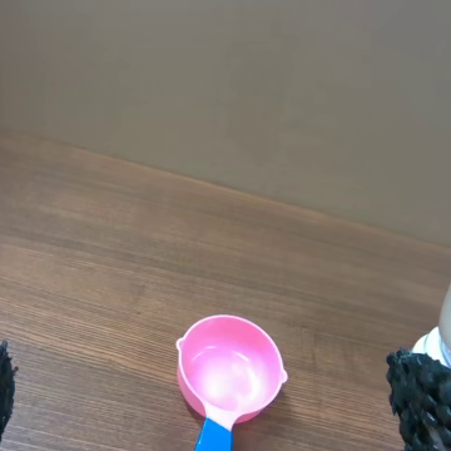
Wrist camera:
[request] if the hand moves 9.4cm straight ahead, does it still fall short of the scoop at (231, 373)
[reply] Yes.
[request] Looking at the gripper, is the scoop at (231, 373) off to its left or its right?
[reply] Right.
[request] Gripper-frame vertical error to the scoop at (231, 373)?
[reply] Down: 16.4cm.
